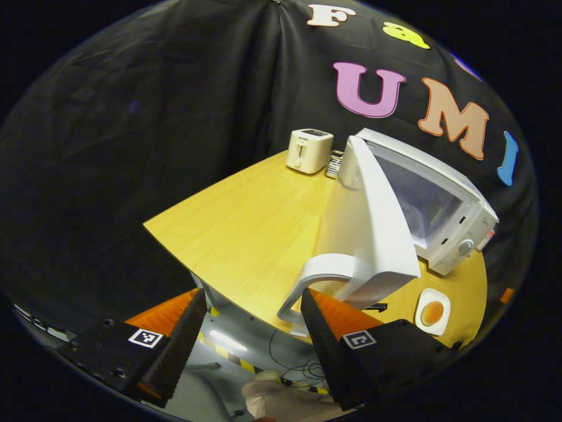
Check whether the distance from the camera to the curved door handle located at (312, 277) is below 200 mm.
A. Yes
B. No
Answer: A
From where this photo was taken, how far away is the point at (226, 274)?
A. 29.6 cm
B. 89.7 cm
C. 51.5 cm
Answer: A
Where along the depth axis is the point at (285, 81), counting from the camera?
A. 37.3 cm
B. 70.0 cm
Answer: B
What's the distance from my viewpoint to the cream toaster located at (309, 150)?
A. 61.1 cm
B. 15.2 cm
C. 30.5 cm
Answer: A
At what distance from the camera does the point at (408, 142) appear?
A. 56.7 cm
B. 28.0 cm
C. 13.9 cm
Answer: A
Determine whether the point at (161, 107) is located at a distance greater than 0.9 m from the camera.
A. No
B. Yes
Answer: A
